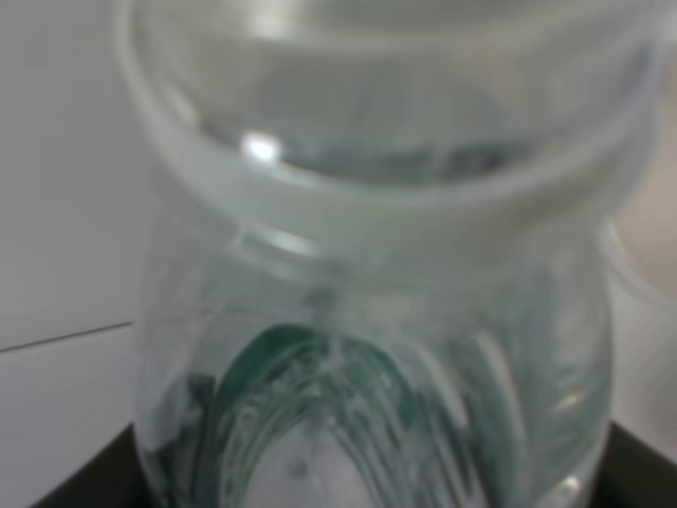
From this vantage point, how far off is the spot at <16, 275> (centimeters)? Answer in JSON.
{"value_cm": 26.8}
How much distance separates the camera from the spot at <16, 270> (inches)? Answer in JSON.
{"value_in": 10.5}
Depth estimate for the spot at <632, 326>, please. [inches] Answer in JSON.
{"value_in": 11.7}
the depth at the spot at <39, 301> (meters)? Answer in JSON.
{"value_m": 0.280}
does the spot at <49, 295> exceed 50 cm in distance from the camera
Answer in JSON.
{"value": false}
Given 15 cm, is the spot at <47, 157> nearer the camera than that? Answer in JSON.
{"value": false}
